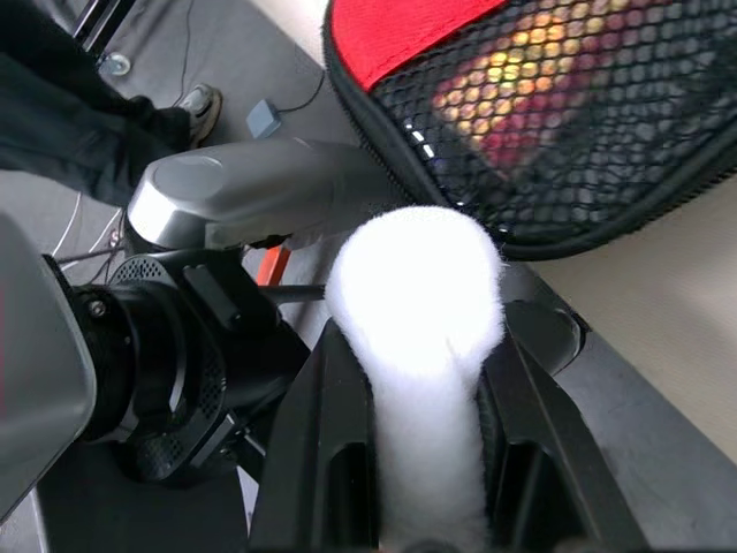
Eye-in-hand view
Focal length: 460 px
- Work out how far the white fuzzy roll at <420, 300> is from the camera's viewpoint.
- 6.9 cm.
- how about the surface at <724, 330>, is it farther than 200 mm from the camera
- No.
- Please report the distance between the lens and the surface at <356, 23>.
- 13.4 cm.
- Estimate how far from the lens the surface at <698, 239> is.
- 12.7 cm.
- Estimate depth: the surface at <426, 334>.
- 6.8 cm.
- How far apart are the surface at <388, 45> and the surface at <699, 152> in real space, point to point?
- 8.3 cm.
